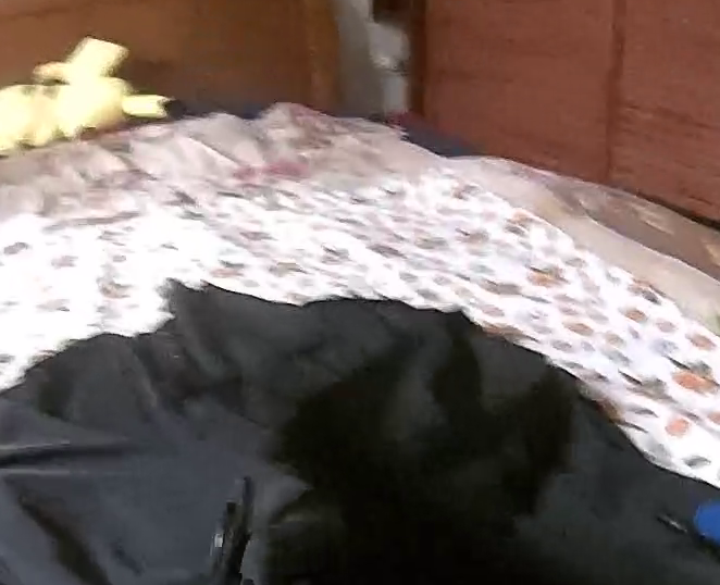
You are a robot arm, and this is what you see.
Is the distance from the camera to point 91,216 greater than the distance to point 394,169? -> No
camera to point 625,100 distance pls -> As far as I can tell, point 625,100 is 1.180 m from the camera.
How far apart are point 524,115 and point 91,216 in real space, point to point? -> Point 524,115 and point 91,216 sit about 0.960 m from each other.
